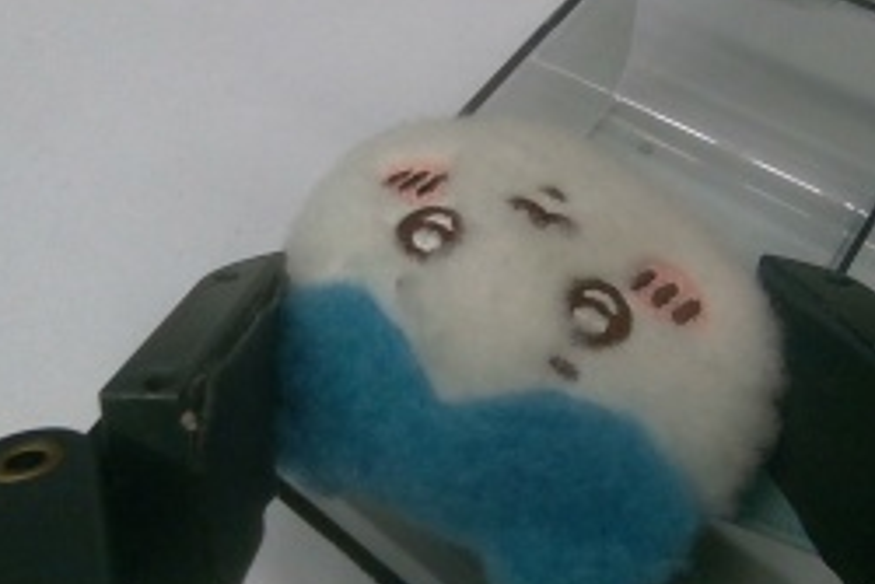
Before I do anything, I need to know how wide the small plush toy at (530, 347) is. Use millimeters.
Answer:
54
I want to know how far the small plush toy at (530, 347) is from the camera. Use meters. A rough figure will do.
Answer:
0.07
